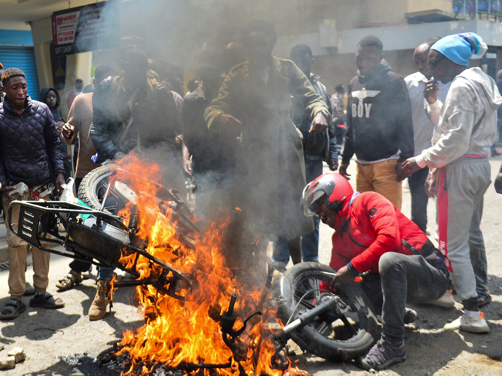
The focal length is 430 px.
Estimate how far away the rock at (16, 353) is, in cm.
312.9
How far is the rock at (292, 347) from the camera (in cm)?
322.9
